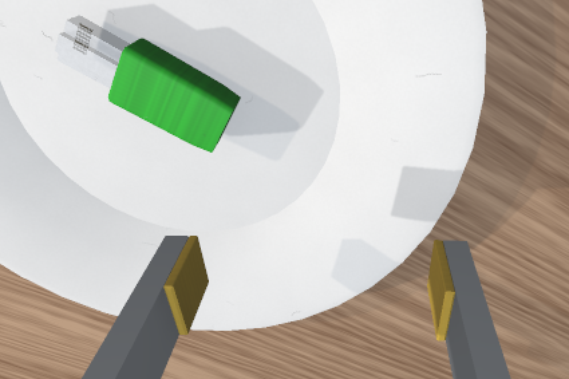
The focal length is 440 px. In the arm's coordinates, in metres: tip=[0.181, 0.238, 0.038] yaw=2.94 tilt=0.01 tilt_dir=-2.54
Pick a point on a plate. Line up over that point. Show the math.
Plate: at (280, 177)
Spot straight below the gripper: (324, 190)
Gap right in the image ≈ -0.015 m
Gap up in the image ≈ 0.003 m
Image right, in the arm's axes = (cos(yaw), sin(yaw)) = (cos(2.94), sin(2.94)) = (-0.980, 0.200)
Image up, in the arm's axes = (-sin(yaw), cos(yaw)) = (-0.200, -0.980)
Move = gap right · image right + gap up · image up = -0.015 · (-0.980, 0.200) + 0.003 · (-0.200, -0.980) = (0.014, -0.006) m
Goal = tip + move = (0.181, 0.238) + (0.014, -0.006) = (0.195, 0.232) m
Distance to move = √(0.014² + (-0.006)²) = 0.015 m
Lined up already (within 0.02 m)? 0.015 < 0.02, so yes
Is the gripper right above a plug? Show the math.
Plug: at (150, 82)
Spot straight below the gripper: (324, 190)
Gap right in the image ≈ -0.045 m
Gap up in the image ≈ 0.039 m
Image right, in the arm's axes = (cos(yaw), sin(yaw)) = (cos(2.94), sin(2.94)) = (-0.980, 0.200)
Image up, in the arm's axes = (-sin(yaw), cos(yaw)) = (-0.200, -0.980)
Move = gap right · image right + gap up · image up = -0.045 · (-0.980, 0.200) + 0.039 · (-0.200, -0.980) = (0.036, -0.047) m
Goal = tip + move = (0.181, 0.238) + (0.036, -0.047) = (0.217, 0.191) m
Distance to move = √(0.036² + (-0.047)²) = 0.059 m
Lined up (within 0.02 m)? 0.059 ≥ 0.02, so no
